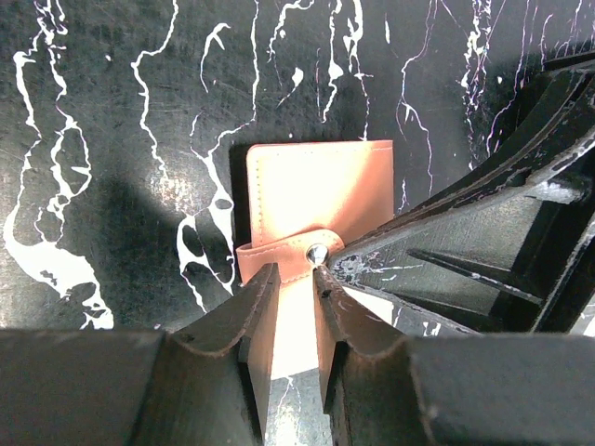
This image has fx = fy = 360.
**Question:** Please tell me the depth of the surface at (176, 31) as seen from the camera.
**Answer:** 13cm.

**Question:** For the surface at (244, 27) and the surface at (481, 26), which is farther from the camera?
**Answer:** The surface at (481, 26).

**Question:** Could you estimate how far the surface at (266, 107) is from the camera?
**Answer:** 16cm.

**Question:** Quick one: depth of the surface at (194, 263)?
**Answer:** 15cm.

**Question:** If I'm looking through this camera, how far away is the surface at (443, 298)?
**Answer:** 15cm.

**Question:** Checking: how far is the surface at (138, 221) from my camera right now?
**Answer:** 14cm.

